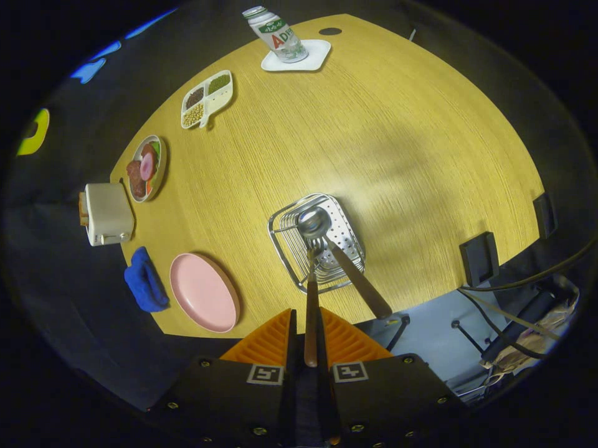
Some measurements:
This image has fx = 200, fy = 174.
**Question:** Between the pink plate located at (204, 291) and the point at (156, 207), what's the distance? (Unit: inches)
**Answer:** 11.4 inches.

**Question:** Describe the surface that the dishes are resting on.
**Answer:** They are on a light wooden tabletop with a visible grain.

**Question:** Distance from camera: which is greater, the point at (243, 170) or the pink plate located at (204, 291)?
**Answer:** The pink plate located at (204, 291).

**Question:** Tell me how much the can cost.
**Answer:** Can't tell from the photo.

**Question:** Quick one: the point at (156, 207) or the point at (279, 204), which is farther out from the camera?
**Answer:** The point at (156, 207).

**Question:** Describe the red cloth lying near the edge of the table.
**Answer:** The cloth near the edge of the table is blue, not red.

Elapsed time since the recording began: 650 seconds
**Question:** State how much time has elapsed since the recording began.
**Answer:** 650 seconds

**Question:** Guess how far the point at (147, 233) is from the lens. (Unit: inches)
**Answer:** 18.5 inches.

